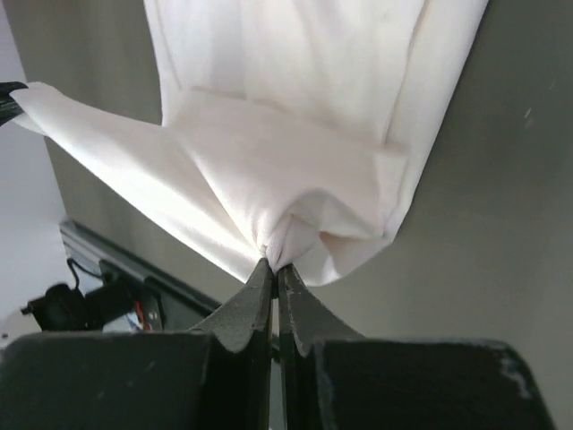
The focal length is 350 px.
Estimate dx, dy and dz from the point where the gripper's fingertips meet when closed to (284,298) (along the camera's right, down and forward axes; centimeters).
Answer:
(0.3, 0.3, -5.0)

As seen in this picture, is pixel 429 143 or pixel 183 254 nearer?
pixel 429 143

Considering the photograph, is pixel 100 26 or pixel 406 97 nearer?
pixel 406 97

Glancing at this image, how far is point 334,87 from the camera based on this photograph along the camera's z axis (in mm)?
231

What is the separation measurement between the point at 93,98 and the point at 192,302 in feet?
1.00

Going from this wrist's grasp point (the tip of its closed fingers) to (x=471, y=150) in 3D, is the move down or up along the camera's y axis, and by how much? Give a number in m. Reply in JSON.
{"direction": "up", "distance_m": 0.058}

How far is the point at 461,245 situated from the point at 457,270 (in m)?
0.02

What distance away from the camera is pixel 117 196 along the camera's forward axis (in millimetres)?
521

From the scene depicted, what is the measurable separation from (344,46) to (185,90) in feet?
0.55

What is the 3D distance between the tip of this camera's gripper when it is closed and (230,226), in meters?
0.03

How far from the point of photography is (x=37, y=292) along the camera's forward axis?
78.9 centimetres

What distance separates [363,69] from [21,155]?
75.2 centimetres

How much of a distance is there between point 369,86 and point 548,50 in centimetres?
8.9

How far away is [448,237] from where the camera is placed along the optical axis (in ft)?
0.73

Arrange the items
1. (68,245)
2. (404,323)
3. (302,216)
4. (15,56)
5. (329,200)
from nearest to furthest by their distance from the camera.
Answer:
1. (302,216)
2. (329,200)
3. (404,323)
4. (15,56)
5. (68,245)

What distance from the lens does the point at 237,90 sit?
0.28 m

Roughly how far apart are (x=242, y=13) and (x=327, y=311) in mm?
244

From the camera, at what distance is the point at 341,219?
19.2cm

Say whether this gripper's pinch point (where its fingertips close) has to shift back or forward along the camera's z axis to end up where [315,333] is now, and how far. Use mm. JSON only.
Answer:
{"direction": "back", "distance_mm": 75}

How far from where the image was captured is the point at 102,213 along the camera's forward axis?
1.915 feet

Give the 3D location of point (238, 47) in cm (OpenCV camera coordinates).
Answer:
(-3.7, -13.1, 26.8)

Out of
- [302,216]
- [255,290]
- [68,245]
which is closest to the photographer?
[255,290]

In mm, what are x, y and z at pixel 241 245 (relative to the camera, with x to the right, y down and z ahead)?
(-20, 12, 158)

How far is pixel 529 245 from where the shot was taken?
0.20 m

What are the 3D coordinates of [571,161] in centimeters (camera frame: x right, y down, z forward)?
(14.0, -2.8, 17.1)

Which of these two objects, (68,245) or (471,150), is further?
(68,245)

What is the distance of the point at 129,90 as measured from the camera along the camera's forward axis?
40.2cm
